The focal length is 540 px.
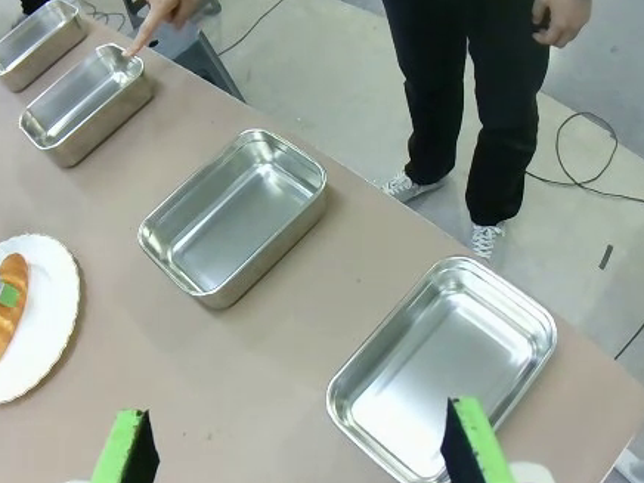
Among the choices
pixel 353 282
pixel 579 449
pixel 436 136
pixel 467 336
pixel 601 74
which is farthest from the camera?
pixel 601 74

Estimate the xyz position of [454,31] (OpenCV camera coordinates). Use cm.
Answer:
(25.7, -40.0, 94.8)

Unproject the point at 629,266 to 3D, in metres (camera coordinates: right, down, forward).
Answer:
(0.901, 0.061, 1.377)

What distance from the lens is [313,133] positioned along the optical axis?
1.824 m

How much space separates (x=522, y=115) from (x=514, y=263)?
0.529m

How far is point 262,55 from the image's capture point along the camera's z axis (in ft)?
6.841

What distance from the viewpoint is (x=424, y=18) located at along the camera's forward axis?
915mm

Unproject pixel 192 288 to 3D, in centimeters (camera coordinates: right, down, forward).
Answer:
(-12.7, 4.6, 51.3)

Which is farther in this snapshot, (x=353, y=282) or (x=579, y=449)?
(x=353, y=282)

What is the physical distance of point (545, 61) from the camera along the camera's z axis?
0.920 m

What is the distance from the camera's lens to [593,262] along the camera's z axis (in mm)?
1407

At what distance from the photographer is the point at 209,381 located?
49.2 cm

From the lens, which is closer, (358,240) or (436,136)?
(358,240)

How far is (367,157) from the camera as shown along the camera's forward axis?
1.737 meters

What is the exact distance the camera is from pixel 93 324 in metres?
0.543

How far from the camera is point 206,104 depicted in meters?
0.681

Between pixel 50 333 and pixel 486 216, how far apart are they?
1.157 m

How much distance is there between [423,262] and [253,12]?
2066 millimetres

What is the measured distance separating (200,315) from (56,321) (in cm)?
17.2

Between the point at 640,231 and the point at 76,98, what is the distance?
1.519m

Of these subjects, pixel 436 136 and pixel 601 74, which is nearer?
pixel 436 136

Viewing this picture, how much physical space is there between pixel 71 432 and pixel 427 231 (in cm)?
42.2

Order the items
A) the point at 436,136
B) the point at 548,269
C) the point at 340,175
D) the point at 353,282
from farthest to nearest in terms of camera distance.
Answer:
the point at 548,269
the point at 436,136
the point at 340,175
the point at 353,282
